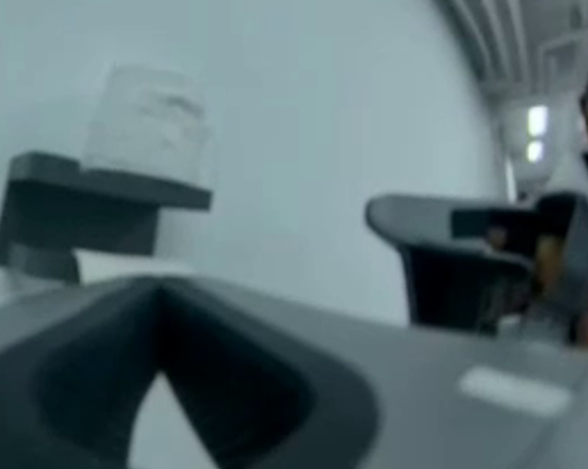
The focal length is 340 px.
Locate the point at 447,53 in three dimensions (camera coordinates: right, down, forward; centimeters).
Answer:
(101.9, -101.0, 200.5)

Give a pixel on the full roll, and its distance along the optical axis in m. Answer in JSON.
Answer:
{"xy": [149, 119], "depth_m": 0.244}

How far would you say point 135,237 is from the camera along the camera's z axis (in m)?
0.338

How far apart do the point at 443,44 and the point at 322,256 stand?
6.176 ft

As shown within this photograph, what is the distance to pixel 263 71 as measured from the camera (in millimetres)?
513

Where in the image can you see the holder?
(103, 194)

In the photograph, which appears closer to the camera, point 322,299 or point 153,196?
point 153,196

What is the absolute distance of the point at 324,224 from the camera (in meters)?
0.667

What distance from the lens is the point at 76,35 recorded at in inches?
10.15

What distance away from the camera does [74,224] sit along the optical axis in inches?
10.95

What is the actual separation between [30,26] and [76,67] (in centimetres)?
6.4

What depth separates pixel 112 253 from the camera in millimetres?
316

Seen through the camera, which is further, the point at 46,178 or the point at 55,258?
the point at 55,258

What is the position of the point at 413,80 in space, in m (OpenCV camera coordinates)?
(0.468, -0.523, 1.236)

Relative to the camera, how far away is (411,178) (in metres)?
1.109

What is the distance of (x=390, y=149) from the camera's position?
0.967 metres

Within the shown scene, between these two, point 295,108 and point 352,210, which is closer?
point 295,108

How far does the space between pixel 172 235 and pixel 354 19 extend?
78.9 cm

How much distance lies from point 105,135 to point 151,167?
0.152 feet
